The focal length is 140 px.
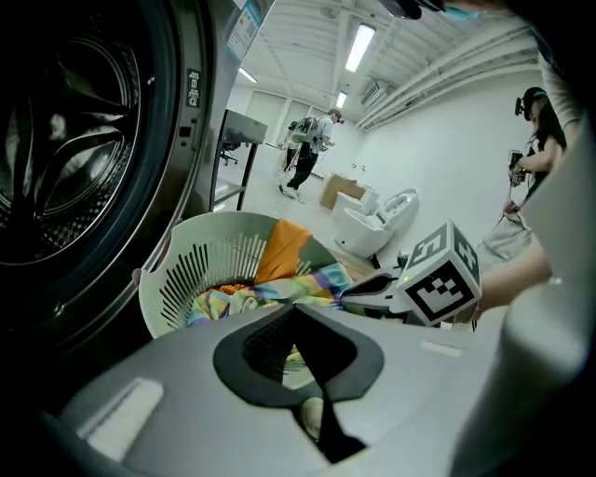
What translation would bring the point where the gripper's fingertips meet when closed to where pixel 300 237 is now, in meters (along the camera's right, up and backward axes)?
(0.005, 0.054, -0.227)

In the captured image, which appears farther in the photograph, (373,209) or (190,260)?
(373,209)

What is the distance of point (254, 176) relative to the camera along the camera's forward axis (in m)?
2.50

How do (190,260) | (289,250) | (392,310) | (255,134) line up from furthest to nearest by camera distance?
(255,134), (289,250), (190,260), (392,310)

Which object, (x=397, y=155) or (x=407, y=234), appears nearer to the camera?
(x=407, y=234)

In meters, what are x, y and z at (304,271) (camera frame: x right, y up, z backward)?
(0.027, -0.094, -0.378)

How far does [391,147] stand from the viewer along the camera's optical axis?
210.9 centimetres

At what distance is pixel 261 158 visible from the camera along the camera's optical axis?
2.74 m

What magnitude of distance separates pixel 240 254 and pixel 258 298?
133 mm

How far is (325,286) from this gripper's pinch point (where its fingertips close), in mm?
205

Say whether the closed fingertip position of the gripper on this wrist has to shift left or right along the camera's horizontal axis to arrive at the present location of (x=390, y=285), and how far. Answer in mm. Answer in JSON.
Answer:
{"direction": "right", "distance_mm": 125}

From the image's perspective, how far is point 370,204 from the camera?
2.02 m

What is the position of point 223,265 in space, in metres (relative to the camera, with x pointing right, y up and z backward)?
(-0.209, -0.081, -0.380)

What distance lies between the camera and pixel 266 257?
0.39 metres

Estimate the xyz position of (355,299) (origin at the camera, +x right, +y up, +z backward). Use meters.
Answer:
(0.093, -0.097, -0.198)

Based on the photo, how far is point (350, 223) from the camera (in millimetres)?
1477

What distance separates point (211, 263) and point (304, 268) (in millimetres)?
250

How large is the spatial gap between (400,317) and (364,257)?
167.8 cm

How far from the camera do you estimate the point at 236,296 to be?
343mm

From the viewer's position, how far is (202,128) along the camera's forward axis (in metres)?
0.17

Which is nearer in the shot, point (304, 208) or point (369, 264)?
point (369, 264)

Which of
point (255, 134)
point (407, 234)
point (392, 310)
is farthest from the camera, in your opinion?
point (407, 234)

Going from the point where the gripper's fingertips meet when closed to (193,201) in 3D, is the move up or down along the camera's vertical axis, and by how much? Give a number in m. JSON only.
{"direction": "up", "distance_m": 0.124}

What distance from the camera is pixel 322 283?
300mm

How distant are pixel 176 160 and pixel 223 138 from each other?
1.681ft

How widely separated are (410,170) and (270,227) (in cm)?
214.9

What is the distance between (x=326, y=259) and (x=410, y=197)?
1.53 meters
